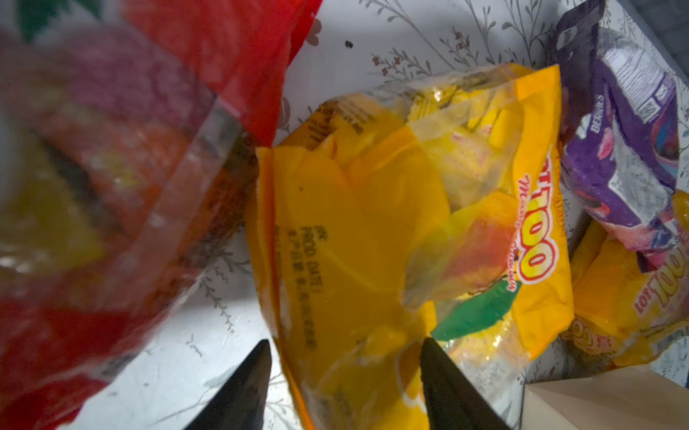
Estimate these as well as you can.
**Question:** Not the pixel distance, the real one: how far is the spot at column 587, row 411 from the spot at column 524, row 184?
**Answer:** 20.3 cm

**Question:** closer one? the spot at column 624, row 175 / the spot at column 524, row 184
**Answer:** the spot at column 524, row 184

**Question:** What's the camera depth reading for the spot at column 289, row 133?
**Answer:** 11.3 cm

